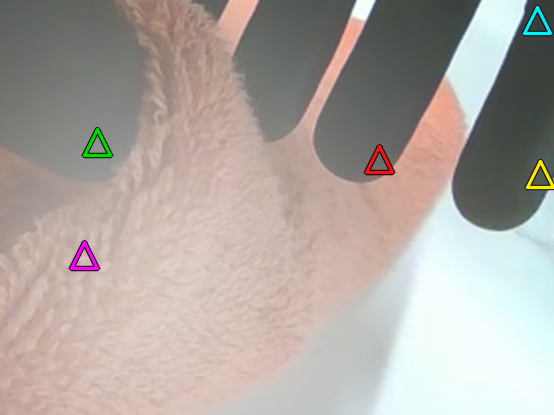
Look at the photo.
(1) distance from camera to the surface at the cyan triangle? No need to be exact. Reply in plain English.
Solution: The distance between the lens and the surface at the cyan triangle is 131 millimetres.
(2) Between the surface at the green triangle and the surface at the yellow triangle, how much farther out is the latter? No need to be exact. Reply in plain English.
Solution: From the camera, the surface at the yellow triangle is more distant than the surface at the green triangle by 45 millimetres.
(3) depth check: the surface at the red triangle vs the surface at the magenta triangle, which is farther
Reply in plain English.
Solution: From the camera's viewpoint, the farther of the surface at the red triangle and the surface at the magenta triangle is the surface at the red triangle.
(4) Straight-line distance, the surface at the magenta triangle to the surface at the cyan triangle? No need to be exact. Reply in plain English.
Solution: Taking depth into account, the surface at the magenta triangle and the surface at the cyan triangle are 87 millimetres apart.
